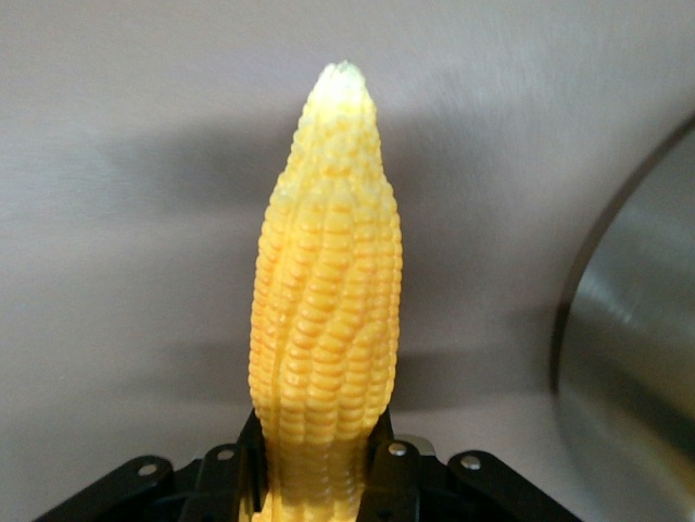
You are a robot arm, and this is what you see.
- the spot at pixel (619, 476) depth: 12.6 cm
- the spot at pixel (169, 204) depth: 16.4 cm
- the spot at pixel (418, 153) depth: 15.2 cm
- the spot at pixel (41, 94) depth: 15.4 cm
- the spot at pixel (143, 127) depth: 15.6 cm
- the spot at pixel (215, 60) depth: 14.7 cm
